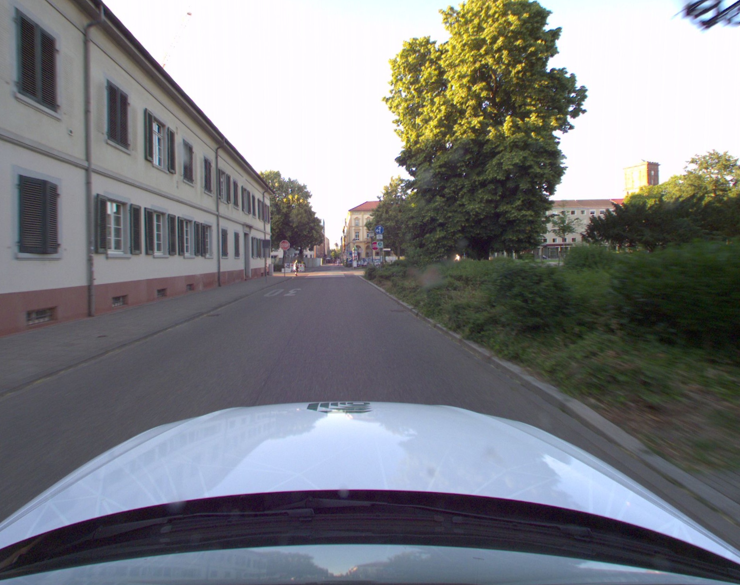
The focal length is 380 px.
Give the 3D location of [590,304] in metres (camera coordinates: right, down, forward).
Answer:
(3.25, 0.15, 6.14)

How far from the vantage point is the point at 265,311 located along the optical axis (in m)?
12.2

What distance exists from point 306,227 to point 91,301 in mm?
43183

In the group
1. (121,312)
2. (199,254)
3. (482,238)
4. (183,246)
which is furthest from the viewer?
(482,238)

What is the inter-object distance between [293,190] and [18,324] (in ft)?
164

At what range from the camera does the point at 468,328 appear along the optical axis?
7.15 m

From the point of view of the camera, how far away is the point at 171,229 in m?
14.6

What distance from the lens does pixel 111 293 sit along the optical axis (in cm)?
1071

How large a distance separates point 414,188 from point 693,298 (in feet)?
81.1

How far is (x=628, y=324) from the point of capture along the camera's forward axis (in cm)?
556

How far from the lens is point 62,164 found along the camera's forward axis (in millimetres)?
8484

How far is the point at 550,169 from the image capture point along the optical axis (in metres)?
25.6

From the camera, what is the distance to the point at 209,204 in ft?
63.4

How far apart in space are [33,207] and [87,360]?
4.15 metres

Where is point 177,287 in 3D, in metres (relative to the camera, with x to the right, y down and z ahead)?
(-8.06, -0.19, 15.31)

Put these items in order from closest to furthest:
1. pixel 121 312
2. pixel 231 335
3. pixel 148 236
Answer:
pixel 231 335
pixel 121 312
pixel 148 236

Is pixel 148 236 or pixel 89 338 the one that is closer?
pixel 89 338

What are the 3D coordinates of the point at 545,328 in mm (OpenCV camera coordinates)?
(2481, 485, 5889)

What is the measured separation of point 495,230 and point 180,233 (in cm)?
1868

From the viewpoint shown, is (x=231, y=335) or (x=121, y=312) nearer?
(x=231, y=335)

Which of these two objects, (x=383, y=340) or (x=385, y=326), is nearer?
(x=383, y=340)

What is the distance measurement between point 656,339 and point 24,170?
11.5 m

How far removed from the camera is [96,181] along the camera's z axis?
984 cm
